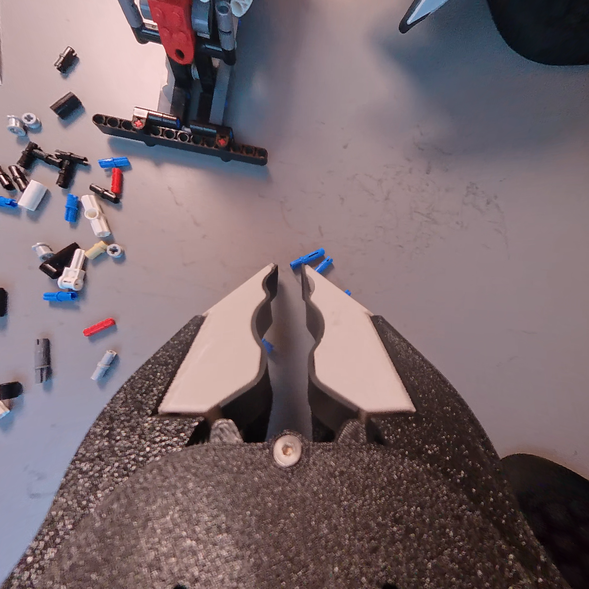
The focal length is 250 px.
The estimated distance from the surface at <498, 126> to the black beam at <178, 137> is 24.0 cm.
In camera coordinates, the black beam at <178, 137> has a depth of 15.1 cm.
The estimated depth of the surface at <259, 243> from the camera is 16.1 cm.
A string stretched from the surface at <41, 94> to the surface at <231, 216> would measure 13.9 cm.
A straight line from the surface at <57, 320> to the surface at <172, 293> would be 6.3 cm long.
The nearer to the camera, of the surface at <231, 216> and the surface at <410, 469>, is the surface at <410, 469>.
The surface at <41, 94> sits 15.5 cm from the camera.
